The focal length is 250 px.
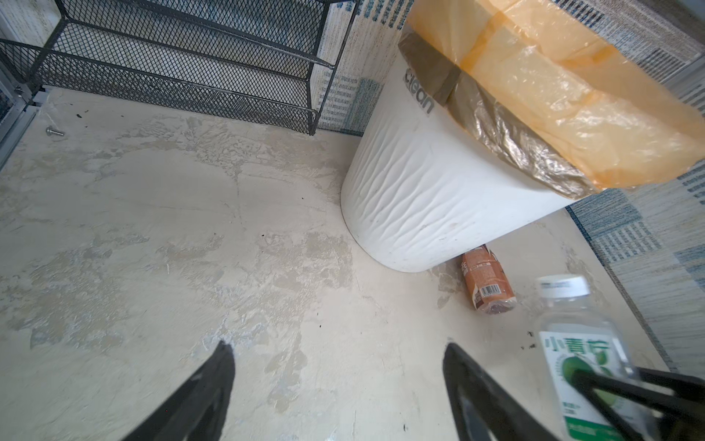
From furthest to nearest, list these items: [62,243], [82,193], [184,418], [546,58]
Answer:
[82,193], [62,243], [546,58], [184,418]

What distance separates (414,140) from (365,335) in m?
0.241

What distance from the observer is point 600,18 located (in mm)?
431

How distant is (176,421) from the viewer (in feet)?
0.202

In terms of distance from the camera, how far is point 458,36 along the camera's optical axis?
174 mm

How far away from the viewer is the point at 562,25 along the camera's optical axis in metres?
0.300

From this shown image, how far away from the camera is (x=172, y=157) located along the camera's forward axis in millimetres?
365

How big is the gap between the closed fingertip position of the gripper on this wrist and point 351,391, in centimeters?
25.0

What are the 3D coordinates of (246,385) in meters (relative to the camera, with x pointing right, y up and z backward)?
(-0.098, -0.173, -0.265)

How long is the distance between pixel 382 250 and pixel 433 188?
0.143 metres

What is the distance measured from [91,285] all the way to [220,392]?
0.943 ft

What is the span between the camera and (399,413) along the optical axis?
30.1 centimetres

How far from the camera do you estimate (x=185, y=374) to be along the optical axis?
0.830 feet

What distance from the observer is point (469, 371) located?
3.10 inches

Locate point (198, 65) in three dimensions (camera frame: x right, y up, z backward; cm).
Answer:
(-21.5, 21.1, -38.0)

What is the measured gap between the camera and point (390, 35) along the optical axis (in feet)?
1.337

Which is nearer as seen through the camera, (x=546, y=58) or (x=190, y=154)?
(x=546, y=58)

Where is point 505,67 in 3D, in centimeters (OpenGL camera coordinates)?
(10.7, 8.7, -15.7)

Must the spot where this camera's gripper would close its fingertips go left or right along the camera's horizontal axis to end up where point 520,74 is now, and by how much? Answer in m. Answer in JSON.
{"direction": "right", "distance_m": 0.115}

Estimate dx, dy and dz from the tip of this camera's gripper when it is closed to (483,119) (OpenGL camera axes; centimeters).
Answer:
(10.4, 11.3, -8.2)

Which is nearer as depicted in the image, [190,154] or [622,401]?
[622,401]

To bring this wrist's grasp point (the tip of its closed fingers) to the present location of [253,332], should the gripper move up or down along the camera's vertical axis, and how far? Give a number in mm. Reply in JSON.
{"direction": "down", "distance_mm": 80}

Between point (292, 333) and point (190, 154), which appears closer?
point (292, 333)

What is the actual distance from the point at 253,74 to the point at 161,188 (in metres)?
0.216

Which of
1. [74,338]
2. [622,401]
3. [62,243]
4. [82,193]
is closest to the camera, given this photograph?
[622,401]

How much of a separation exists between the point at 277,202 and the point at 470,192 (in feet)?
0.884

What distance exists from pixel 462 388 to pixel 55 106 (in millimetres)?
543
